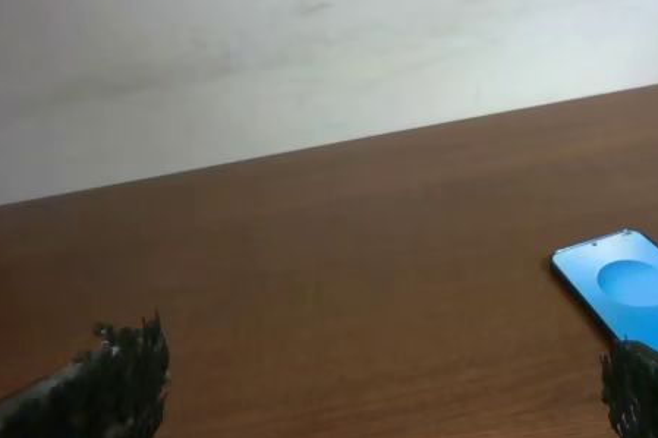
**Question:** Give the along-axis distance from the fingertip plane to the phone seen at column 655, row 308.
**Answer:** Approx. 16.5 centimetres

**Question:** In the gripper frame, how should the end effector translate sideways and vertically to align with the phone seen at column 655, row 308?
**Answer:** 16.5 centimetres right, 12.3 centimetres down

